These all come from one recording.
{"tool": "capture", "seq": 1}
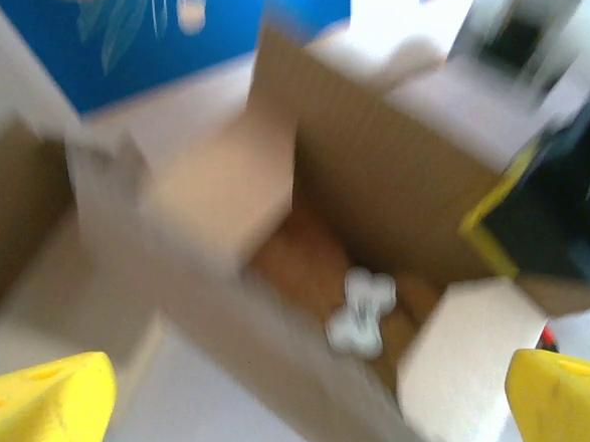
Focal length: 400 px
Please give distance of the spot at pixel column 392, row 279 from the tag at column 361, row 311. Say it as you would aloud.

Four centimetres.

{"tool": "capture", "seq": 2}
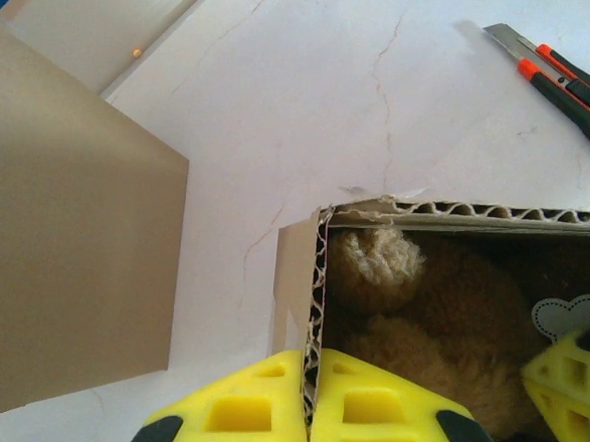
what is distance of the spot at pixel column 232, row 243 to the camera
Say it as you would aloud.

Forty-two centimetres.

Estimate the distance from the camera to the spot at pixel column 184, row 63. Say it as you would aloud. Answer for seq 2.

Forty-nine centimetres.

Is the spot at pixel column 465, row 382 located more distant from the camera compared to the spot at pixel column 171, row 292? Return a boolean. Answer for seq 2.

False

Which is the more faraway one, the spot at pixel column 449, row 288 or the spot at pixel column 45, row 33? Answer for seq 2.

The spot at pixel column 45, row 33.

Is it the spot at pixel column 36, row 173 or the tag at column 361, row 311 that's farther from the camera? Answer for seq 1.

The spot at pixel column 36, row 173.

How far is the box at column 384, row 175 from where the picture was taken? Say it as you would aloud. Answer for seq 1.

Twenty-three centimetres.

